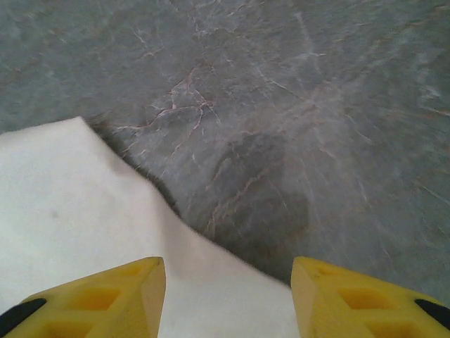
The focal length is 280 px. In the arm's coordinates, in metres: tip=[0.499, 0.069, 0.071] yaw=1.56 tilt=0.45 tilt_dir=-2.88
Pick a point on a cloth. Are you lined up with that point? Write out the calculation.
Cloth: at (80, 215)
Spot straight below the gripper: (241, 232)
Error right in the picture ≈ -0.087 m
Error up in the picture ≈ 0.008 m
Picture right, in the arm's axes = (cos(yaw), sin(yaw)) = (cos(1.56), sin(1.56)) = (0.011, 1.000)
Picture up, in the arm's axes = (-sin(yaw), cos(yaw)) = (-1.000, 0.011)
Move = error right × picture right + error up × picture up = -0.087 × (0.011, 1.000) + 0.008 × (-1.000, 0.011) = (-0.009, -0.087) m
New position = tip + move = (0.499, 0.069) + (-0.009, -0.087) = (0.490, -0.018) m
Length of the move = √((-0.009)² + (-0.087)²) = 0.087 m
Lined up (within 0.02 m)? 0.087 ≥ 0.02, so no
